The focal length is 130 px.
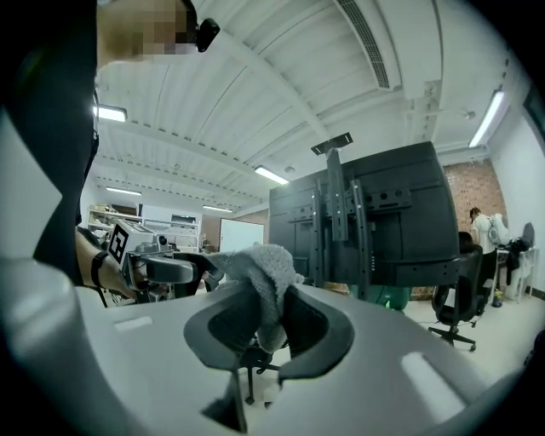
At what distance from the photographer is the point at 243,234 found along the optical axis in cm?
277.5

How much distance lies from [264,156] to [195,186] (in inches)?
87.23

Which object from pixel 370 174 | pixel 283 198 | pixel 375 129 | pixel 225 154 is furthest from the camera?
pixel 225 154

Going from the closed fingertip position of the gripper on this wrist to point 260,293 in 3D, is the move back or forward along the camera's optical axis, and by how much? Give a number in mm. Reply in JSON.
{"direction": "back", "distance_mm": 19}

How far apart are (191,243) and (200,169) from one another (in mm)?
2880

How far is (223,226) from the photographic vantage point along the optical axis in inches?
96.69

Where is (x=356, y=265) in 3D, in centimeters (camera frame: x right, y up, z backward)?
(40.1, -23.3, -53.4)

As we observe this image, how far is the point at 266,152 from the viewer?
2.32 m

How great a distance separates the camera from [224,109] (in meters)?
1.37

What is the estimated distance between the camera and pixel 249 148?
86.61 inches

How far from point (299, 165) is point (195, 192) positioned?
11.458 ft

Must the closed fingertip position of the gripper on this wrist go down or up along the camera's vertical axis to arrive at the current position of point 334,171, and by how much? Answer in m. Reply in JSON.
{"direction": "up", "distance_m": 0.297}

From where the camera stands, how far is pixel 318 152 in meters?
0.80

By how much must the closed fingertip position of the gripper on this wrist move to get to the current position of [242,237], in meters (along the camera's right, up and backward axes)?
(-0.665, -0.389, -2.631)

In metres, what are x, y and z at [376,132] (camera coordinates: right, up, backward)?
(1.683, 1.373, -1.521)

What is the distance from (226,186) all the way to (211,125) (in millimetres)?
2178

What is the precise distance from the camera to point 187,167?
102.61 inches

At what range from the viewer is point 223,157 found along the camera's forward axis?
2.31 meters

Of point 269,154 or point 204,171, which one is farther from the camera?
point 204,171

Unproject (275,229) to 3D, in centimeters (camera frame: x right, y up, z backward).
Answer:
(1.9, -9.9, -100.8)

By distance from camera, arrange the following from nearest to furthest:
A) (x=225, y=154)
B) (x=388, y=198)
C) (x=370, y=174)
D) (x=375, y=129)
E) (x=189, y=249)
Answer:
1. (x=388, y=198)
2. (x=370, y=174)
3. (x=375, y=129)
4. (x=225, y=154)
5. (x=189, y=249)

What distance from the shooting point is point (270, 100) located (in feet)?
4.24

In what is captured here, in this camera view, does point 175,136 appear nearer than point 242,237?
Yes

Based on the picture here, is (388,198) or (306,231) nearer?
(388,198)

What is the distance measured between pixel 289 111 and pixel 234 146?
1171 millimetres

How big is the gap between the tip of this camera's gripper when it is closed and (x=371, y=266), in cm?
59.8

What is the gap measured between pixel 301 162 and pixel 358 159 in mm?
2088
